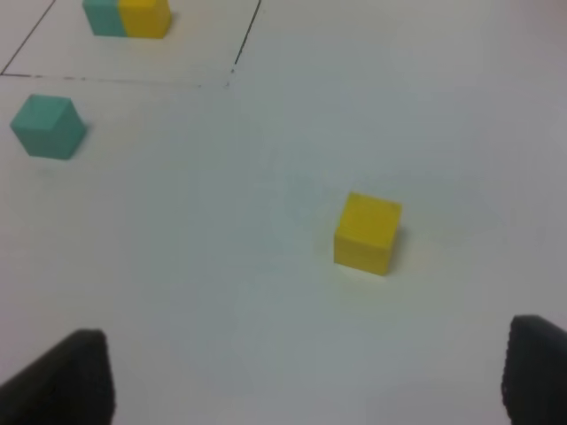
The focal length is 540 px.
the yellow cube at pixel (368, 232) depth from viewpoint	14.6 inches.
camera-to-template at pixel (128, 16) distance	22.2 inches.
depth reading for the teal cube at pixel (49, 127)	17.9 inches.
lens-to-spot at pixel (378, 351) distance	13.9 inches.
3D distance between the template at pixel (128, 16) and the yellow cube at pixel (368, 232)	14.3 inches.
